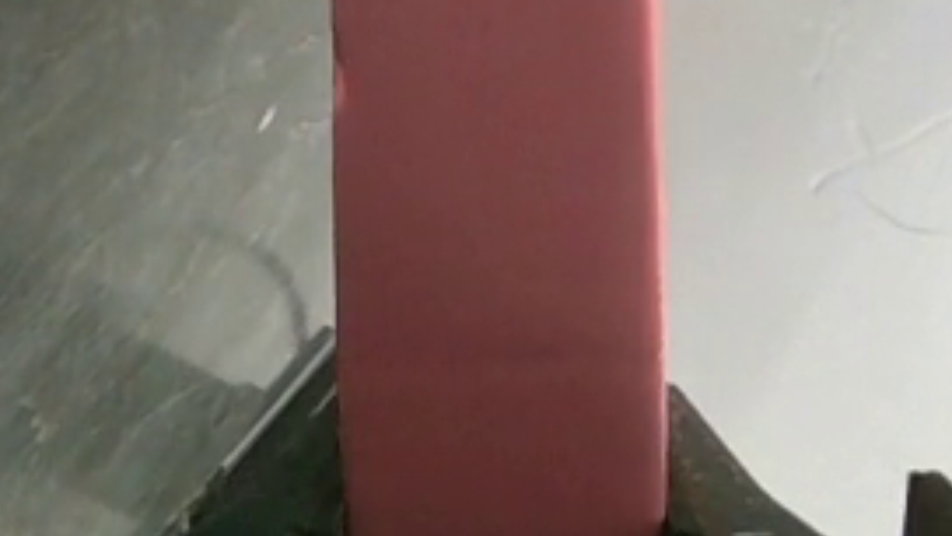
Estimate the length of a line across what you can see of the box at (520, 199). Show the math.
Physical size ≈ 2.5 cm
Edges: (333, 203), (662, 197)
Size in the image = √((662 - 333)² + (203 - 197)²) = 329 px
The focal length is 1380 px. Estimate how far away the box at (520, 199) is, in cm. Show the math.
Depth = focal length · physical size / size in the image = 1380 · 2.5 / 329 = 10.5 cm
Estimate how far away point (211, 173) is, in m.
0.25
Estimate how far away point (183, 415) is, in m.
0.34
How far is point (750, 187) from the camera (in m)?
0.78
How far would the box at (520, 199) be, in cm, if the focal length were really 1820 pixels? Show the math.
Depth = focal length · physical size / size in the image = 1820 · 2.5 / 329 = 13.8 cm
